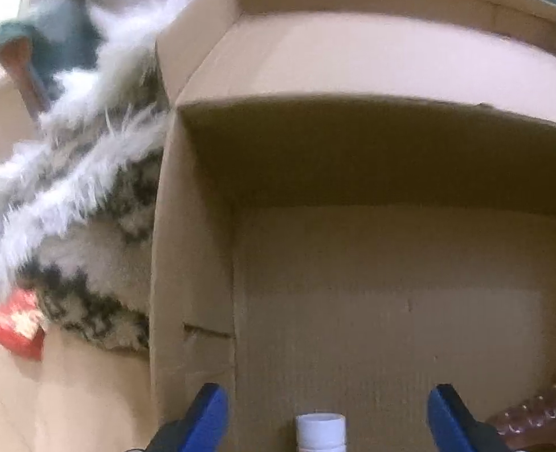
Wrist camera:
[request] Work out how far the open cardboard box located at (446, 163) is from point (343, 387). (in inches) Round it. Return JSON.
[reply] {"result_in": 5}
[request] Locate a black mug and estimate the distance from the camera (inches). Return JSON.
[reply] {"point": null, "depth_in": null}
